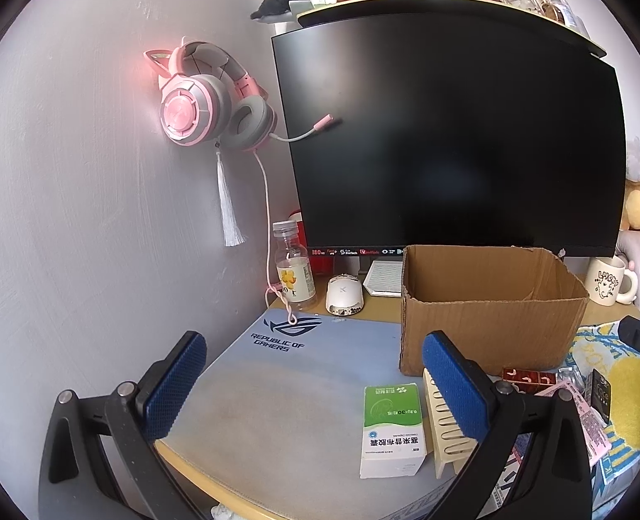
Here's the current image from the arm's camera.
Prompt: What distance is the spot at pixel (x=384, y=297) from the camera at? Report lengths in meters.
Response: 0.435 meters

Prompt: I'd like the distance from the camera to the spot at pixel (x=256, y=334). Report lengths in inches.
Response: 14.8 inches

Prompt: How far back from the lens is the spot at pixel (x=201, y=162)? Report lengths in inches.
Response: 13.1 inches

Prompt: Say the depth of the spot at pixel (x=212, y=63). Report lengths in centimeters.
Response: 31.1 centimeters

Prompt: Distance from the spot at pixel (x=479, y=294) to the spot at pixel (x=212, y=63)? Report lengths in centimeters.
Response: 57.7 centimeters

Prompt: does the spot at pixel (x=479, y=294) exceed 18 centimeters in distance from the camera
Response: yes

